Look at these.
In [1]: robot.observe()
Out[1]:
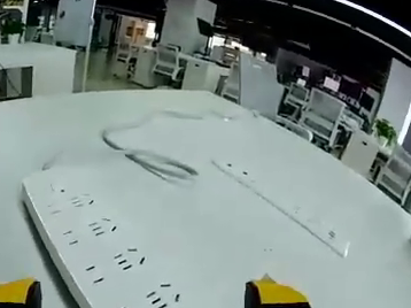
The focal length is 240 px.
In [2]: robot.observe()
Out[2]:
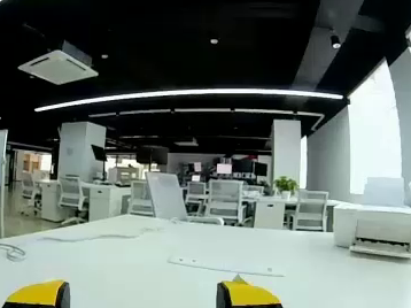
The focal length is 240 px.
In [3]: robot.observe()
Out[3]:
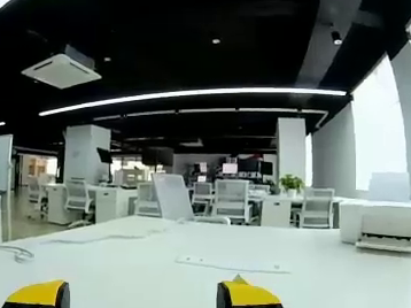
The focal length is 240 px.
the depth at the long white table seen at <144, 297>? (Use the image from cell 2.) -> 13.7 inches.
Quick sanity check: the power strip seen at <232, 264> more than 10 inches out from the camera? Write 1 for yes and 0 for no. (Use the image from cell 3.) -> 1
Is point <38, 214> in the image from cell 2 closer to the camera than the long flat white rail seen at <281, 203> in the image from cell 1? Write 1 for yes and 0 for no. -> 0
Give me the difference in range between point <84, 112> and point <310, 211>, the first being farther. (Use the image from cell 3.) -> 69.0 inches.
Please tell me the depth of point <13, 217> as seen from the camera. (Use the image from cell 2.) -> 127.0 inches.
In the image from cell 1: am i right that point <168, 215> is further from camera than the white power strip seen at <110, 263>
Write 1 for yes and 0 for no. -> 1
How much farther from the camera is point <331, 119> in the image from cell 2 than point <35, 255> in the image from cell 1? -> 183.4 inches.
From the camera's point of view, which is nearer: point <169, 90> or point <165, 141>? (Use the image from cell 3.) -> Point <169, 90>.
